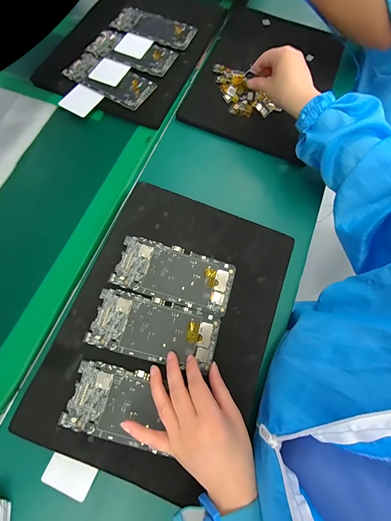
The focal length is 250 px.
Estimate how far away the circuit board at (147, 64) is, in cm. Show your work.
Edge pixels: (94, 40), (172, 64)
Physical size ≈ 15.2 cm
Size in pixels = √((172 − 94)² + (64 − 40)²) = 82 px
Depth = focal length × physical size / size in pixels = 250 × 15.2 / 82 = 46.3 cm
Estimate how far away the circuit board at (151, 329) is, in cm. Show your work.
Edge pixels: (96, 314), (214, 348)
Physical size ≈ 15.3 cm
Size in pixels = √((214 − 96)² + (348 − 314)²) = 123 px
Depth = focal length × physical size / size in pixels = 250 × 15.3 / 123 = 31.1 cm
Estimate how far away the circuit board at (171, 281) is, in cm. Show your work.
Edge pixels: (119, 260), (230, 291)
Physical size ≈ 15.4 cm
Size in pixels = √((230 − 119)² + (291 − 260)²) = 115 px
Depth = focal length × physical size / size in pixels = 250 × 15.4 / 115 = 33.5 cm
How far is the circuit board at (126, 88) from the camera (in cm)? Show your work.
Edge pixels: (73, 62), (147, 99)
Physical size ≈ 14.6 cm
Size in pixels = √((147 − 73)² + (99 − 62)²) = 83 px
Depth = focal length × physical size / size in pixels = 250 × 14.6 / 83 = 44.0 cm
